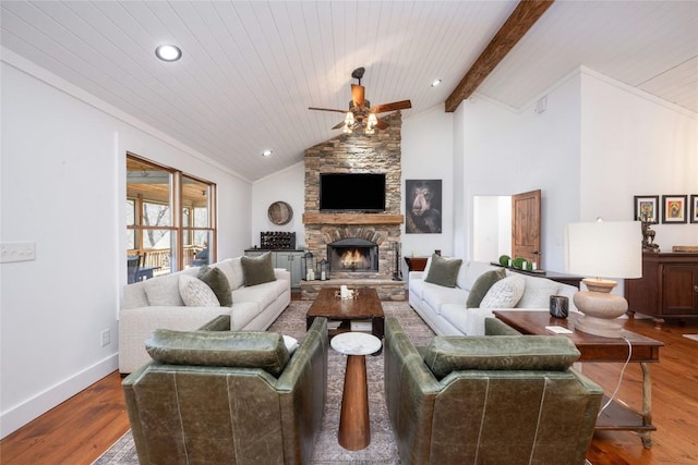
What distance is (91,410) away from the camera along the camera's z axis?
2.05 meters

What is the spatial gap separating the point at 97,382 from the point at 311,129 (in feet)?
13.3

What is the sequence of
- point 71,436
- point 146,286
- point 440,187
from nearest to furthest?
point 71,436, point 146,286, point 440,187

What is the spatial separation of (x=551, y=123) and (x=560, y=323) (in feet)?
13.6

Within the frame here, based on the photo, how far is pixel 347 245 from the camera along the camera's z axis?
5.89 m

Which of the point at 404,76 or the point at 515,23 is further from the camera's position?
the point at 404,76

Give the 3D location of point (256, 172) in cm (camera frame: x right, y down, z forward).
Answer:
(-185, -121, 593)

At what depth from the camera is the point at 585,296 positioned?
1781 millimetres

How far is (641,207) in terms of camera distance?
165 inches

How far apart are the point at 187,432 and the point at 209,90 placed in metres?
2.80

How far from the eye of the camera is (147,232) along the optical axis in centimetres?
318

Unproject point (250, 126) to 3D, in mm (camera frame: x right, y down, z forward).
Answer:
(-1318, -1412, 3938)

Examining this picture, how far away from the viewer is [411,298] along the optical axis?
4.54 metres

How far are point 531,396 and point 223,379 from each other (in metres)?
1.19

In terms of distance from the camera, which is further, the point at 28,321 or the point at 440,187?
the point at 440,187

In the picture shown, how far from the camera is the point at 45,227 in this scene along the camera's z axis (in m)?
2.02

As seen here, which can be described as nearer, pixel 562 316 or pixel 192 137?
pixel 562 316

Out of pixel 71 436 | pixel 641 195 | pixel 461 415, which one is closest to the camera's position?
pixel 461 415

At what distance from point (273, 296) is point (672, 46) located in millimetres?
5655

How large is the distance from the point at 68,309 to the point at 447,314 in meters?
3.16

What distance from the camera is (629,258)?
5.41 feet

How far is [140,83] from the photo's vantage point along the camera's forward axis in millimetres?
2396

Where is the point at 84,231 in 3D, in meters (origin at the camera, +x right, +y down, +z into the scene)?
(-2.09, -0.01, 2.33)
